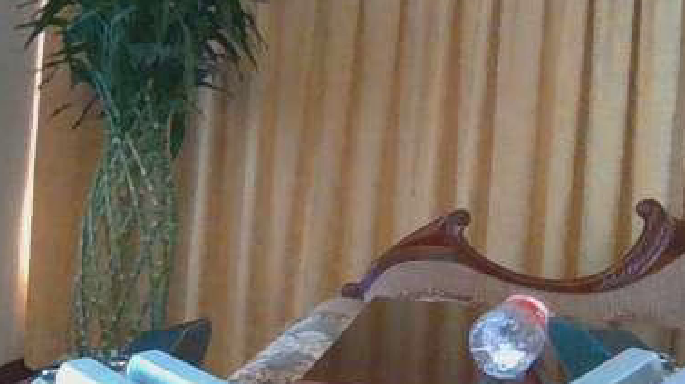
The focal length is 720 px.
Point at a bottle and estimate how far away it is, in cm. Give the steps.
Location: (510, 334)
Edge pixels: (487, 311), (535, 359)
Apparent span = sqrt((535 - 487)^2 + (359 - 311)^2) = 68 px
Real span ≈ 6.9 cm
Distance from the camera = focal length * real span / apparent span = 720 * 6.9 / 68 = 73.1 cm
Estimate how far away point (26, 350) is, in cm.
299.0
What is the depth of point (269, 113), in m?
2.856
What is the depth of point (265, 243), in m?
2.848
